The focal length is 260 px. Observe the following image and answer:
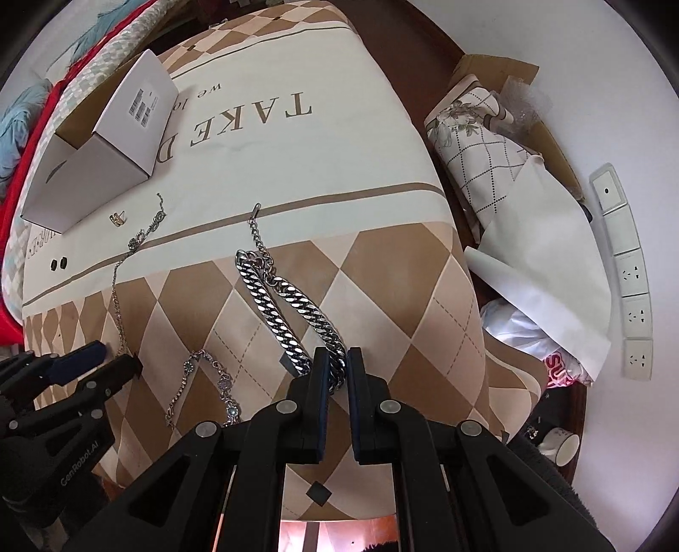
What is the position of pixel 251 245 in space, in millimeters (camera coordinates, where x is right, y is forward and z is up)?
(-49, 141, 24)

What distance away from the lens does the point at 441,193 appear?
138mm

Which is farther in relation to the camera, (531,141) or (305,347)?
(531,141)

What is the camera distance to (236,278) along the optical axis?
0.14 meters

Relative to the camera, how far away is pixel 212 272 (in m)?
0.14

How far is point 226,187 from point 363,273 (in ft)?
0.34

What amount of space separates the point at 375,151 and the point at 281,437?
0.504 ft

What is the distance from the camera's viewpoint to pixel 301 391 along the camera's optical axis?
0.299 ft

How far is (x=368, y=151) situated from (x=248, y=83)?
13.4cm

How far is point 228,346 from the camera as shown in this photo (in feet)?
0.44

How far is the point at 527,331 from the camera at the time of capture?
15.78 inches

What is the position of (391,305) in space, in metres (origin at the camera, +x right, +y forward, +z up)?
(0.027, 0.130, -0.008)

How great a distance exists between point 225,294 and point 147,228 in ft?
0.29

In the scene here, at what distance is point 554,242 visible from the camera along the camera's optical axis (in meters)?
0.35

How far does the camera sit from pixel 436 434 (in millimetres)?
67

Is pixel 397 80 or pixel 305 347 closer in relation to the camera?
pixel 305 347

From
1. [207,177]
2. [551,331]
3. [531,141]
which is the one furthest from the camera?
[531,141]

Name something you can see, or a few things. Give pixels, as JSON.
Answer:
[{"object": "thick curb chain", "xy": [310, 311]}, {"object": "white power strip", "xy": [628, 272]}, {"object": "mug", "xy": [560, 442]}, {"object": "open white box", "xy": [102, 149]}, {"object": "beaded bracelet", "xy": [225, 384]}]
